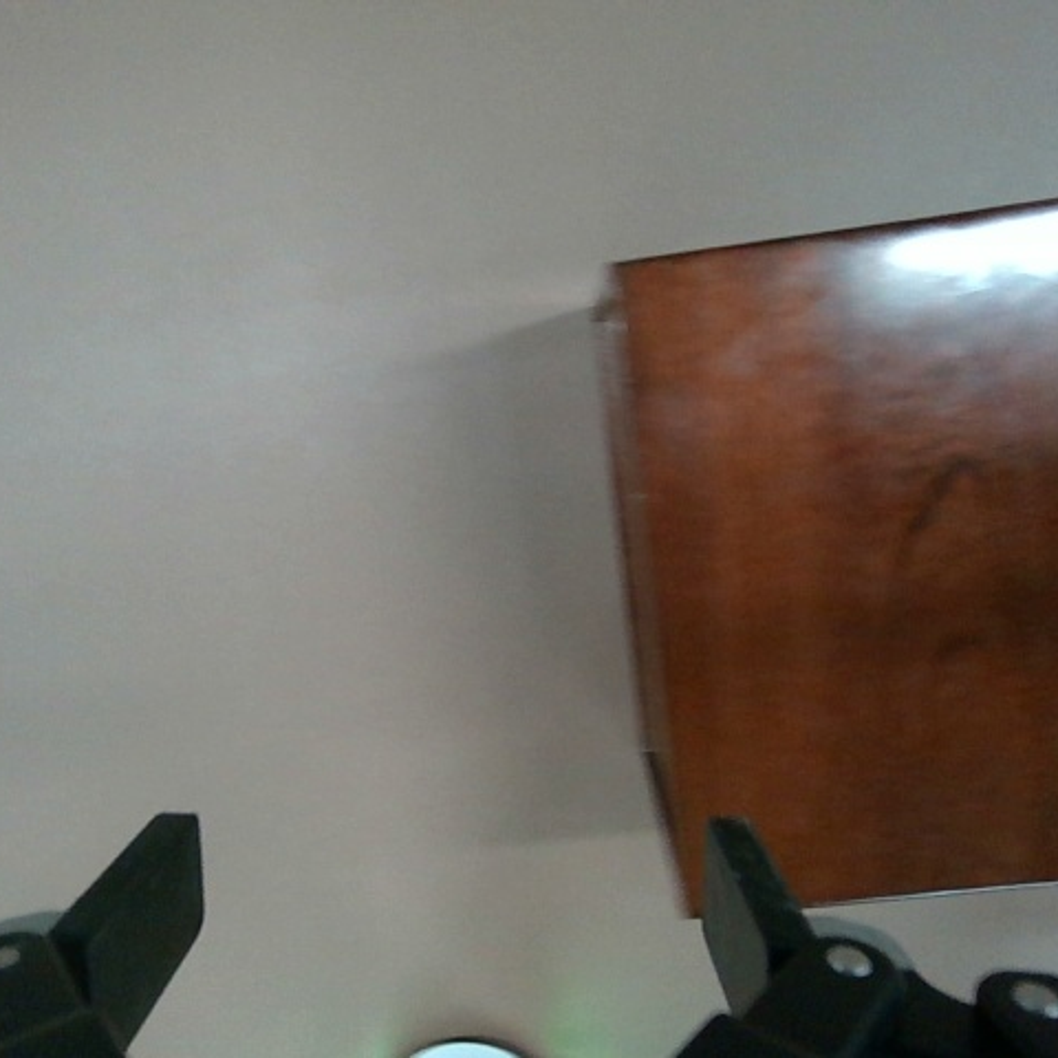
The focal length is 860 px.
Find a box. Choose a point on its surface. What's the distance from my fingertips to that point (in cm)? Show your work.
Where the fingertips would meet: at (451, 861), depth: about 16.4 cm
Box: at (907, 554), depth: about 41.8 cm
Forward = object depth - fingertip depth = 41.8 - 16.4 = 25.4 cm
Right of the fingertips: about 20.8 cm
Down from the fingertips: about -5.4 cm
Distance = sqrt(forward^2 + right^2 + down^2) = sqrt(25.4^2 + 20.8^2 + (-5.4)^2) = 33.3 cm
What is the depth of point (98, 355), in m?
0.639
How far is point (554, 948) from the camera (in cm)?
69.7
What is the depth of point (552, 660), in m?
0.657
